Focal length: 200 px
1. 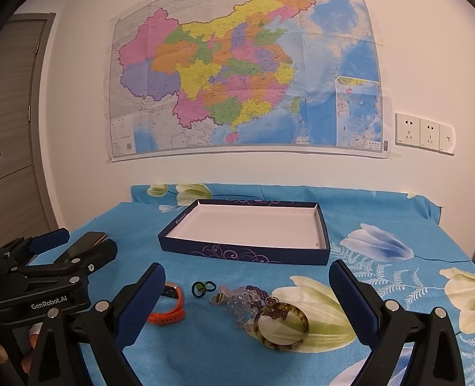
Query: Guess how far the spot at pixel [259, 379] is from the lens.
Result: approx. 12.5cm
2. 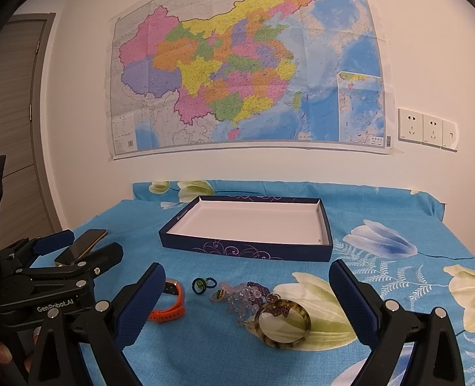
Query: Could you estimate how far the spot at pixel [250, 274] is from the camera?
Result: approx. 26.9cm
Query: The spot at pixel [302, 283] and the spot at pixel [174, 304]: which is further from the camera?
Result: the spot at pixel [302, 283]
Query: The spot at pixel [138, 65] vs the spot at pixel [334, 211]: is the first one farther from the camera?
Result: yep
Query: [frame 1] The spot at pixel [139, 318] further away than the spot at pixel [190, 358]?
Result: nope
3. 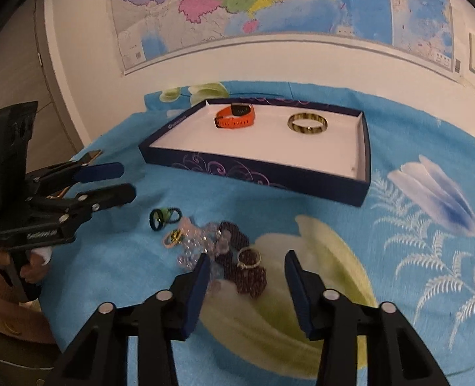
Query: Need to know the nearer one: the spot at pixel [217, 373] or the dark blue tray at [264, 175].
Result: the spot at pixel [217, 373]
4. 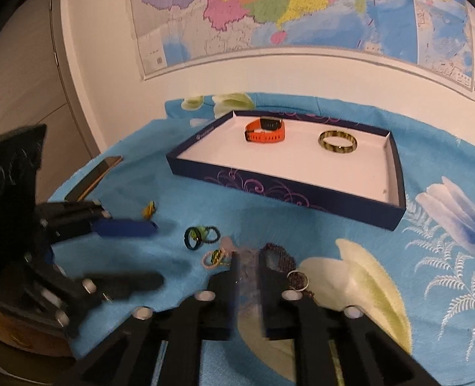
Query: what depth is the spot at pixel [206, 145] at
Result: approx. 32.8cm
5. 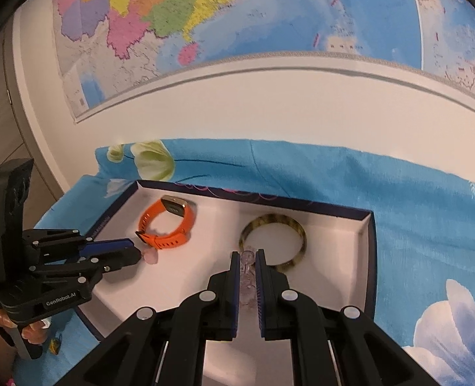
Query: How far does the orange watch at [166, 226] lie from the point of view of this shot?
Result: approx. 22.1cm
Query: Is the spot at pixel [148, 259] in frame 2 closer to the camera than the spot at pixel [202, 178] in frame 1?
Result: yep
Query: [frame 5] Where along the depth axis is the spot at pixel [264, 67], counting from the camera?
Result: approx. 19.6cm
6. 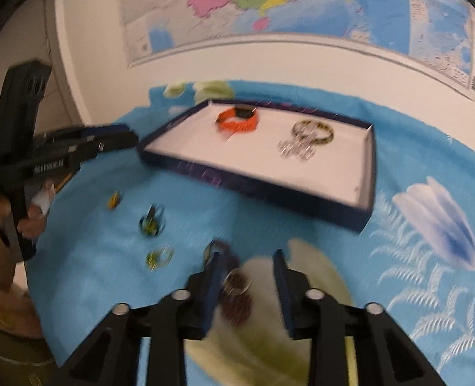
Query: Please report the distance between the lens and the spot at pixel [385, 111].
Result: approx. 26.3cm
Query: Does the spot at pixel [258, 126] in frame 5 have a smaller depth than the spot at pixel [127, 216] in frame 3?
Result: nope
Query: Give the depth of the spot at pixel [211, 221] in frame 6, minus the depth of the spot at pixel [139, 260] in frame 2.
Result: -12.4cm
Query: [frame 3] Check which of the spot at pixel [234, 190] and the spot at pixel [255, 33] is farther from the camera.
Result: the spot at pixel [255, 33]
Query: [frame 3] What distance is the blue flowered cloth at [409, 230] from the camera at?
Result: approx. 13.3cm
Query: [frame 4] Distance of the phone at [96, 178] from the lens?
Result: approx. 32.9cm
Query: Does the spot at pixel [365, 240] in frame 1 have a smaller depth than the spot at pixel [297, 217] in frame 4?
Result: nope
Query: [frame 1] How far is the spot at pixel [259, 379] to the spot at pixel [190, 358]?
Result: approx. 7.3cm
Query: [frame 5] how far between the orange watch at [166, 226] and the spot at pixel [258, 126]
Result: approx. 16.7cm
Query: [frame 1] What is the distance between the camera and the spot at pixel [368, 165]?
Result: approx. 45.4cm
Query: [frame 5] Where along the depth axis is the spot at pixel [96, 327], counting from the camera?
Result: approx. 13.0cm
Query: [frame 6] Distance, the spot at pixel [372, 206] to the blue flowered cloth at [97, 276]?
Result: approx. 25.5cm
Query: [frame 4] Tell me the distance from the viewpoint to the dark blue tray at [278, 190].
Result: approx. 20.2cm
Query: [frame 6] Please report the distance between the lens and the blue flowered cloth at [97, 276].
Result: approx. 14.9cm
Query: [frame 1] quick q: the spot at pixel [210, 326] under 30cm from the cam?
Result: yep
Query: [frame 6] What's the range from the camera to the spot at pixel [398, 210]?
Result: approx. 16.2cm
